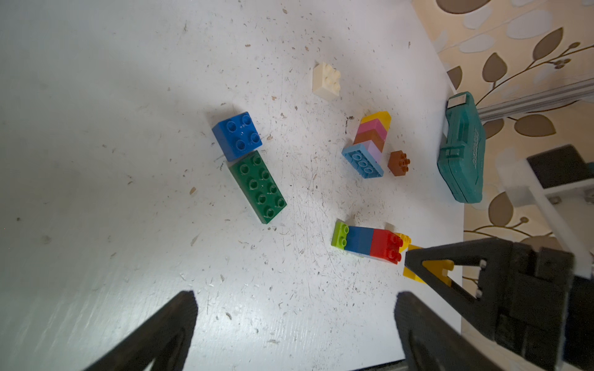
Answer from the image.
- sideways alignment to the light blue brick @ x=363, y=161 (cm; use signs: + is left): -9.7
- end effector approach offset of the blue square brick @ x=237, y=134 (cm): 12.1
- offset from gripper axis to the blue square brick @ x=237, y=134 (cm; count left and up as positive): [5.2, 4.3]
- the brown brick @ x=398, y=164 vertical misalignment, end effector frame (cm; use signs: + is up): -4.6
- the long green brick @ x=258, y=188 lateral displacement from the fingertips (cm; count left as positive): 3.6
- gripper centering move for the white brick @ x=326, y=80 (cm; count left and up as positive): [-3.9, 8.1]
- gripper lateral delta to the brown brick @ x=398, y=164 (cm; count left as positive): -18.3
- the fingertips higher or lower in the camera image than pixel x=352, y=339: higher
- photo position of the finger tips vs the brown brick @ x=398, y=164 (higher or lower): lower
